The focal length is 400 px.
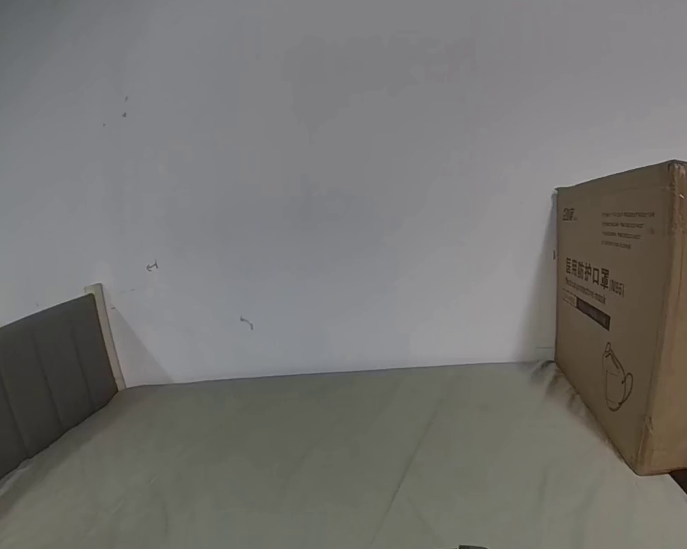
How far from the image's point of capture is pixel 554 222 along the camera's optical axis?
1.015 m

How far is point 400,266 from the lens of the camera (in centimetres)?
113.1

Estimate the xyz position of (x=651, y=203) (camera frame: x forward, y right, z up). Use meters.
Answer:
(0.474, 0.435, 0.134)

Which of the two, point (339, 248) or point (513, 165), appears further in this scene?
point (339, 248)

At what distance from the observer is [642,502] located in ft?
1.274

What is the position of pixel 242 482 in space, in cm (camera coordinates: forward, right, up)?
(64.9, -20.0, -35.0)

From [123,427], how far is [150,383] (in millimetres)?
392

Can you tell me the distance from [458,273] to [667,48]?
38.75 inches

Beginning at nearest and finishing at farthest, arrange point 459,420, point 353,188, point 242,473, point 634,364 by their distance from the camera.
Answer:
1. point 634,364
2. point 242,473
3. point 459,420
4. point 353,188

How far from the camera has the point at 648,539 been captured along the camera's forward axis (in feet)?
1.049

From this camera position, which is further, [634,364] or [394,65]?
[394,65]

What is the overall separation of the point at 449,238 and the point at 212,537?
0.908 meters

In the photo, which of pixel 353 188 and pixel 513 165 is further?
pixel 353 188

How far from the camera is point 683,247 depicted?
0.409 metres

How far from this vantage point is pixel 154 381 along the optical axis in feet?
4.507

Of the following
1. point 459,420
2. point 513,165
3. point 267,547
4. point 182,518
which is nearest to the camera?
point 267,547

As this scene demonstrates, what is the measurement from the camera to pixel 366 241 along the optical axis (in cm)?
114.5

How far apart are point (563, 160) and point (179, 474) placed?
1200 mm

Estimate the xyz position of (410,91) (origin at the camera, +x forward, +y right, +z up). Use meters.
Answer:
(1.069, 0.153, 0.517)

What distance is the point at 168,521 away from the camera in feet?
1.828

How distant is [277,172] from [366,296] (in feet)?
1.476

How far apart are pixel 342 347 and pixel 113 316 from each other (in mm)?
885

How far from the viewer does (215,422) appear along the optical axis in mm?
926
